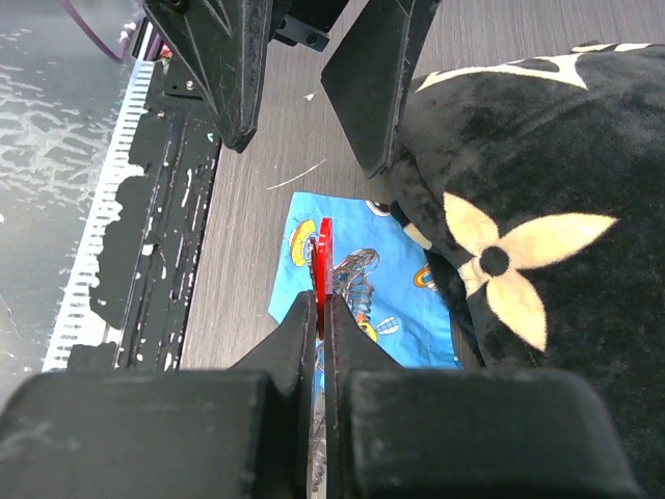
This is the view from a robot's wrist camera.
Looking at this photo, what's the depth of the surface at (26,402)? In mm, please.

about 33 mm

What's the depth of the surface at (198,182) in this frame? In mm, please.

about 475 mm

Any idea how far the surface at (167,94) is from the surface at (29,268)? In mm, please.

about 259 mm

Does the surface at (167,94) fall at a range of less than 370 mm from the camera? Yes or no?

no

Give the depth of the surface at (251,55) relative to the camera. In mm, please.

about 130 mm

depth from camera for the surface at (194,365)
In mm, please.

about 404 mm

